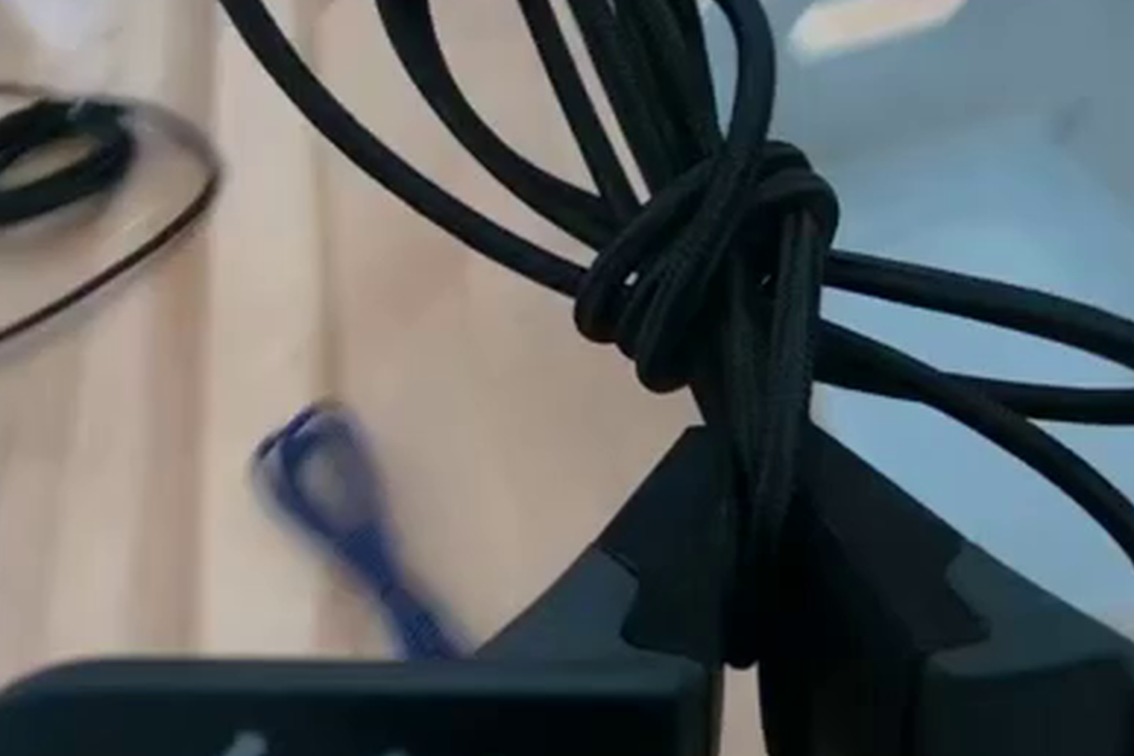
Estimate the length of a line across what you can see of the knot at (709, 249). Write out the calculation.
True span: about 3.0 cm
Edge pixels: (615, 342), (804, 158)
Span in the image = sqrt((804 - 615)^2 + (342 - 158)^2) = 264 px
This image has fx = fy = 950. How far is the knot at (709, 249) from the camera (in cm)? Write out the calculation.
Distance = focal length * true span / span in the image = 950 * 3.0 / 264 = 10.8 cm
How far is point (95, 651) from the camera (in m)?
0.26
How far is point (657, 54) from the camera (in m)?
0.11
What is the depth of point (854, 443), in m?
0.27
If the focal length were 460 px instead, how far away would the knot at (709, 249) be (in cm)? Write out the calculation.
Distance = focal length * true span / span in the image = 460 * 3.0 / 264 = 5.2 cm
